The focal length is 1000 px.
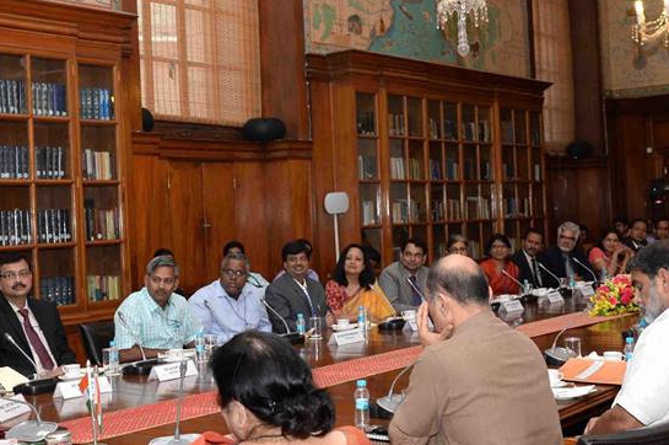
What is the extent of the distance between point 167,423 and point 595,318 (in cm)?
381

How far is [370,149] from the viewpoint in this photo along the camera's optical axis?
9.58 metres

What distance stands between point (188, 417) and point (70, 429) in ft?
1.38

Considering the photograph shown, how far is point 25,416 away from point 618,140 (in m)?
11.6

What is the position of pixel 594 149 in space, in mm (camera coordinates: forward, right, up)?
(13917, 3496, 977)

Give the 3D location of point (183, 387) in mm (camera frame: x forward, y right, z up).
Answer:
(4113, -627, -687)

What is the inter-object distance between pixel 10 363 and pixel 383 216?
509 centimetres

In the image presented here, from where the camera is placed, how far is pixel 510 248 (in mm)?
9458

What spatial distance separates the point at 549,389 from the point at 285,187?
6340mm

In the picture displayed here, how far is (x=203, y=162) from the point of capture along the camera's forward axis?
28.1ft

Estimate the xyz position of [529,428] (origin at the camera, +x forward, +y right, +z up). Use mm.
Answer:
(2751, 528, -559)

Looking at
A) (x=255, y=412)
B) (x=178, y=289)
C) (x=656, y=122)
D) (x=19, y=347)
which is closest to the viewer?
(x=255, y=412)

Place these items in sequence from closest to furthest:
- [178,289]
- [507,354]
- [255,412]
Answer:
[255,412] → [507,354] → [178,289]

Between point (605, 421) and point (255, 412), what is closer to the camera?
point (255, 412)

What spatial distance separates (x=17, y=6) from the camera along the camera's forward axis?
6.35m

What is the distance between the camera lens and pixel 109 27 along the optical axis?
7.01 metres

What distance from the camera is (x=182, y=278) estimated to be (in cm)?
826

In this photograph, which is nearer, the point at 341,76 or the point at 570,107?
the point at 341,76

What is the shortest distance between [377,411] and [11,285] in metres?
2.54

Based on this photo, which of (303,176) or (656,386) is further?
(303,176)

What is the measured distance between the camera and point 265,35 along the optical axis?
9.22 metres

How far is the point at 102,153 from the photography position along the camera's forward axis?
6.90 meters

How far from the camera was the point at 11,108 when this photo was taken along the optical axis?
249 inches
